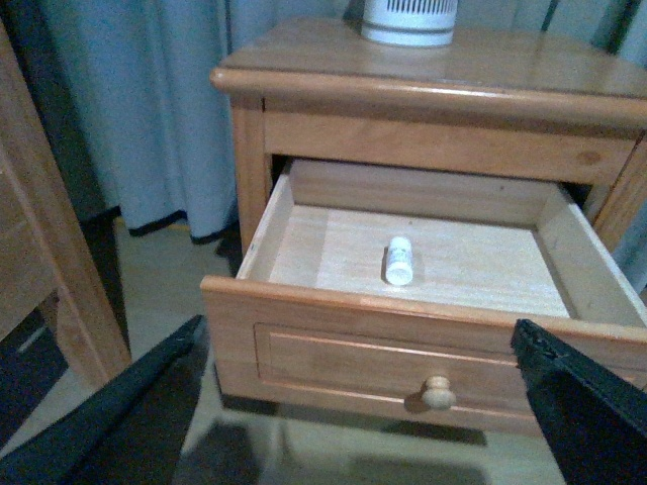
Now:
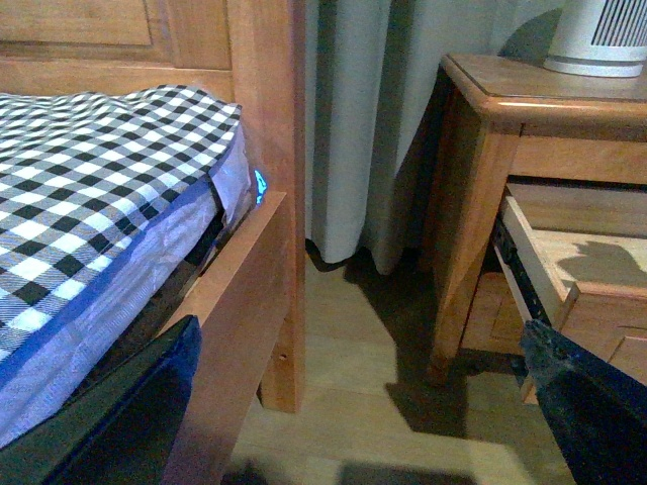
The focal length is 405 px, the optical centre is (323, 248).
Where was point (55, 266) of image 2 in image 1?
out of view
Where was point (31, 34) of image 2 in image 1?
out of view
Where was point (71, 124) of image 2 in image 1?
out of view
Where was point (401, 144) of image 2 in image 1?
hidden
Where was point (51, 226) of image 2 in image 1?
out of view
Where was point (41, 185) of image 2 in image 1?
out of view
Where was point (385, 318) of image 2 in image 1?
hidden
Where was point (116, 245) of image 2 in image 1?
out of view
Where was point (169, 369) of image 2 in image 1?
on the gripper
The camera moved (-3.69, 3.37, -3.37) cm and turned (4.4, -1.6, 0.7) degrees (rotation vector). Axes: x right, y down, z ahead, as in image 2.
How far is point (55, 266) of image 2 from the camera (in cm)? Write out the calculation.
In image 1: out of view, so can't triangulate
Depth by eye ≈ 17.5 cm
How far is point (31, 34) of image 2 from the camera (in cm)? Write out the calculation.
In image 1: out of view, so can't triangulate
Depth by eye ≈ 38.7 cm
